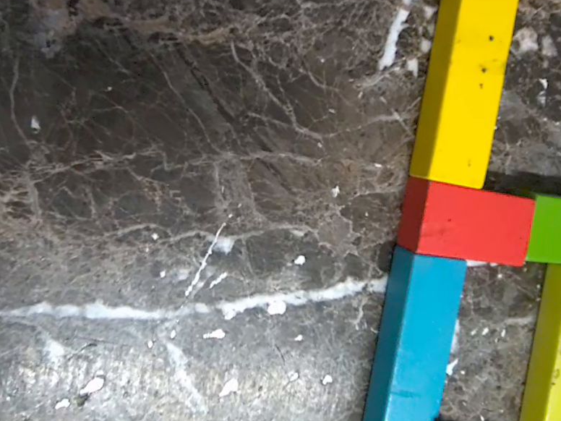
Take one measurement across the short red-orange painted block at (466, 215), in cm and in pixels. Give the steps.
Physical span ≈ 2.9 cm
Endpoints: (459, 258), (472, 189)
Apparent span = √((472 − 459)² + (258 − 189)²) = 70 px
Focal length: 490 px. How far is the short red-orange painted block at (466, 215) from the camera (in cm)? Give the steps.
Depth = focal length × physical span / apparent span = 490 × 2.9 / 70 = 20.3 cm
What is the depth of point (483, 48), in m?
0.20
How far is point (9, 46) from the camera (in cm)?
16.3
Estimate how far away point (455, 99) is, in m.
0.20
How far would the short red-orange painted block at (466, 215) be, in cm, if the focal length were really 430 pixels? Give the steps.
Depth = focal length × physical span / apparent span = 430 × 2.9 / 70 = 17.8 cm
